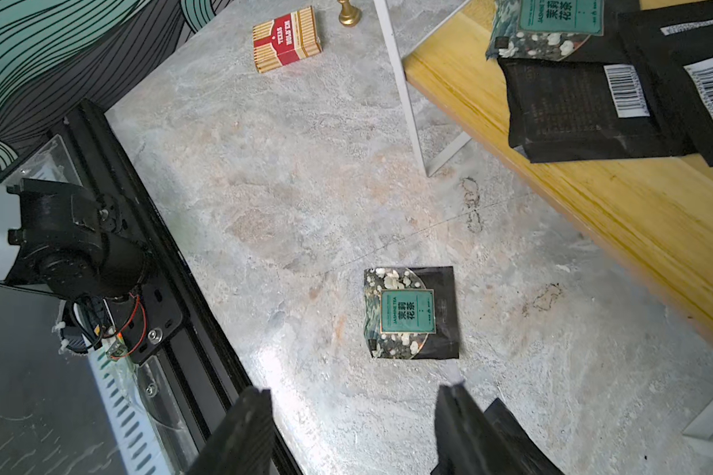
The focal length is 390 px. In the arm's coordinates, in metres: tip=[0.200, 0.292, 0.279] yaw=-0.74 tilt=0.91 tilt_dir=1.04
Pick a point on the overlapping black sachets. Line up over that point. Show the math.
Overlapping black sachets: pixel (579, 107)
Going straight down, the gripper lands at: (429, 382)
Offset right in the picture: about 0.106 m
Offset up in the picture: about 0.137 m
Picture right, in the arm's axes = (cos(yaw), sin(yaw)) = (cos(-0.74), sin(-0.74)) = (0.738, -0.674)
Picture up, in the arm's axes = (-sin(yaw), cos(yaw)) = (0.674, 0.738)
Move = offset right * picture right + offset up * picture up = 0.106 * (0.738, -0.674) + 0.137 * (0.674, 0.738) = (0.171, 0.030) m
Goal = tip + move = (0.200, 0.292) + (0.171, 0.030) = (0.371, 0.322) m
Distance to move = sqrt(0.171^2 + 0.030^2) = 0.174 m
Lined up to begin with (within 0.02 m)? 0.174 >= 0.02, so no
